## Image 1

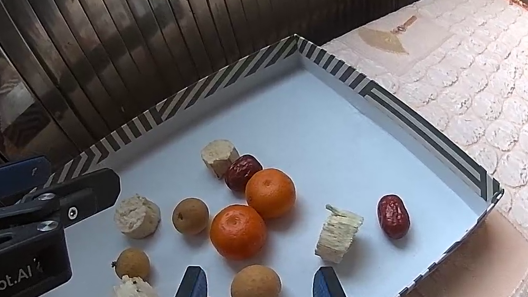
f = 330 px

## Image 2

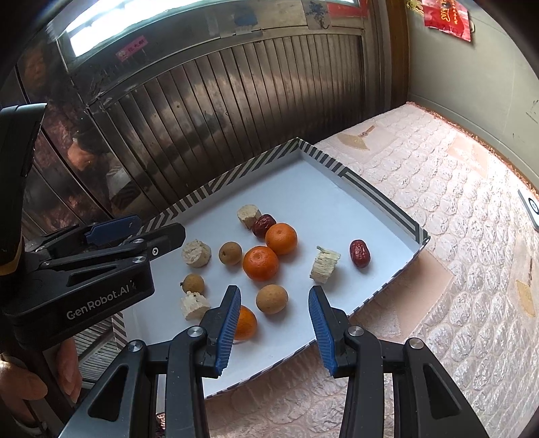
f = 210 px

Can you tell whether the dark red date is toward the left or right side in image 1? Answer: right
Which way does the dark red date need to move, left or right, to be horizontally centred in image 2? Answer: left
